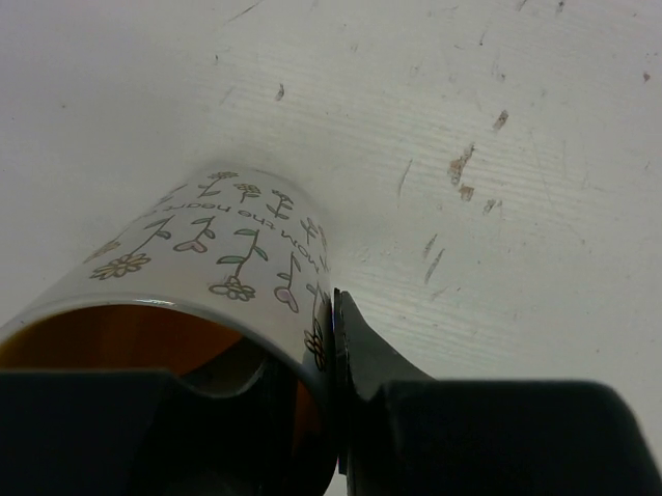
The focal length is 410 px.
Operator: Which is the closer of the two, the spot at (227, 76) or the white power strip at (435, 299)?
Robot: no white power strip in this image
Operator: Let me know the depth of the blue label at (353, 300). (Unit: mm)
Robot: no blue label visible
